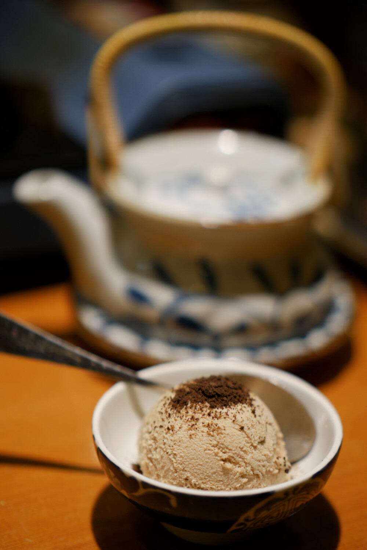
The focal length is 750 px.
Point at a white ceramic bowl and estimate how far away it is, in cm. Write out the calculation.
Position in the image: (204, 503)
Opposite edges: (94, 444), (332, 468)
Apparent size = √((332 − 94)² + (468 − 444)²) = 239 px
Real size ≈ 9.2 cm
Depth = focal length × real size ÷ apparent size = 750 × 9.2 ÷ 239 = 28.9 cm
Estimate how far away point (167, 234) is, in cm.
39.5
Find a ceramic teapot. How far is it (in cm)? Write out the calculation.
Position in the image: (198, 223)
Opposite edges: (155, 17), (229, 355)
Apparent size = √((229 − 155)² + (355 − 17)²) = 346 px
Real size ≈ 18.5 cm
Depth = focal length × real size ÷ apparent size = 750 × 18.5 ÷ 346 = 40.1 cm
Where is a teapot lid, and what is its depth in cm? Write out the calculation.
Position in the image: (218, 178)
Opposite edges: (120, 174), (330, 184)
Apparent size = √((330 − 120)² + (184 − 174)²) = 210 px
Real size ≈ 11.5 cm
Depth = focal length × real size ÷ apparent size = 750 × 11.5 ÷ 210 = 41.1 cm
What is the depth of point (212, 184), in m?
0.408
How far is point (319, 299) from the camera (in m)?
0.407
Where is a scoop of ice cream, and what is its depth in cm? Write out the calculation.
Position in the image: (212, 437)
Opposite edges: (141, 428), (285, 448)
Apparent size = √((285 − 141)² + (448 − 428)²) = 145 px
Real size ≈ 5.8 cm
Depth = focal length × real size ÷ apparent size = 750 × 5.8 ÷ 145 = 30.0 cm
